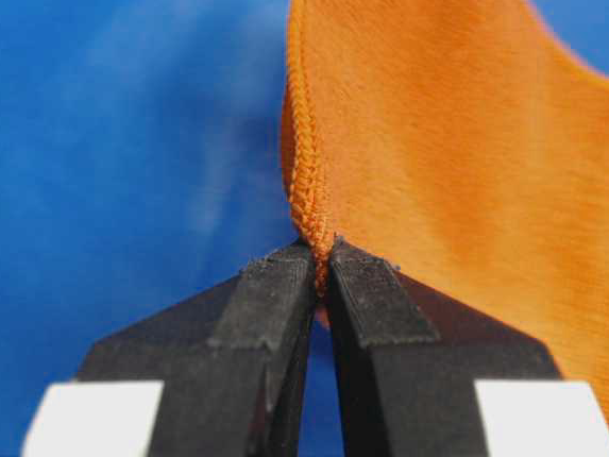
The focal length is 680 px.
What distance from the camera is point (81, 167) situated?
0.868 ft

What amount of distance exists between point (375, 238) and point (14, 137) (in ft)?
0.505

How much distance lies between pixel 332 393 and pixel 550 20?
0.175 metres

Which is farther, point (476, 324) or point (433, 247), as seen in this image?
point (433, 247)

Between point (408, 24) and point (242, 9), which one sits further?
point (242, 9)

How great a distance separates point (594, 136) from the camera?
0.248 meters

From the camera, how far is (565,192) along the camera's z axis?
24.1cm

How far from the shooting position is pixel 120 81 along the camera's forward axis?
27.8 cm

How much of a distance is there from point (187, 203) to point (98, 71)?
0.073 m

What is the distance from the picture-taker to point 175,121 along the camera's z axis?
0.885 ft

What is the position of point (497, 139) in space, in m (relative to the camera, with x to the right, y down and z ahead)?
(0.070, -0.032, 0.245)

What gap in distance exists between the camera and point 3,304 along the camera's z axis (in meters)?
0.244

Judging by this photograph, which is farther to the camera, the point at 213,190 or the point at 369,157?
the point at 213,190

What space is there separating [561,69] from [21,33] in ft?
0.733

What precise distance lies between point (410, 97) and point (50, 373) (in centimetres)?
15.9

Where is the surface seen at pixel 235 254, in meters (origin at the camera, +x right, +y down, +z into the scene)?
(-0.025, 0.010, 0.248)

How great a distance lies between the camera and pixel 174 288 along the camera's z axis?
24.4 centimetres

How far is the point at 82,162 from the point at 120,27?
0.065m

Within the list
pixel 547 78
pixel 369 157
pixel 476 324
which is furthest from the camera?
pixel 547 78

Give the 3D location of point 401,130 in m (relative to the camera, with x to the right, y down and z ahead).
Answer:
(0.034, -0.034, 0.235)

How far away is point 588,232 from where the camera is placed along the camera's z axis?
0.234m

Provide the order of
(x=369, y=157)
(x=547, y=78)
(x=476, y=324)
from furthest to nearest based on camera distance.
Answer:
(x=547, y=78) → (x=369, y=157) → (x=476, y=324)

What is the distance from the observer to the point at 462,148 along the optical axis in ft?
0.792
